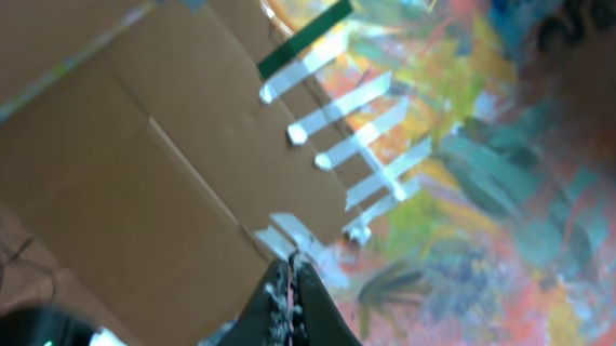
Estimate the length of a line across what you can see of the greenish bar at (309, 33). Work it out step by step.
Actual size ~ 31.4 cm
Edges: (261, 72), (349, 3)
Apparent size = sqrt((349 - 261)**2 + (72 - 3)**2) = 112 px
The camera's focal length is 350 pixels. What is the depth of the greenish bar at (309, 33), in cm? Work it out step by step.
Depth = focal length * actual size / apparent size = 350 * 31.4 / 112 = 98.1 cm
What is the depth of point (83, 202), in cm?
94.0
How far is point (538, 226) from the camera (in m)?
1.161
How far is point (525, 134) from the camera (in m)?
1.105
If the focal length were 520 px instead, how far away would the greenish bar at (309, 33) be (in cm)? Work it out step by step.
Depth = focal length * actual size / apparent size = 520 * 31.4 / 112 = 145.8 cm
